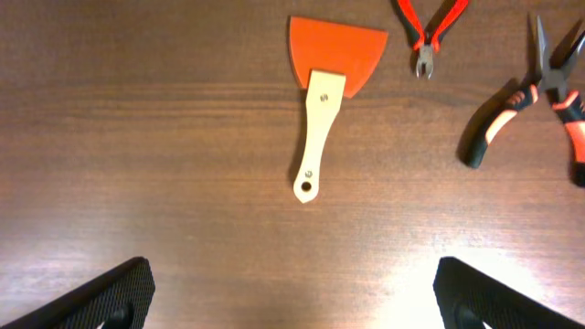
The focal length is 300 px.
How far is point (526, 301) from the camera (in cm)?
6.4
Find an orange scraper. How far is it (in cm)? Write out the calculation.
Location: (335, 49)
Edge pixels: (310, 200), (339, 24)
Apparent size = √((339 - 310)² + (200 - 24)²) = 178 px
Real size ≈ 17.9 cm
Depth = focal length · real size / apparent size = 300 · 17.9 / 178 = 30.2 cm
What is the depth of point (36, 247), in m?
0.349
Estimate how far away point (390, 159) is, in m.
0.301
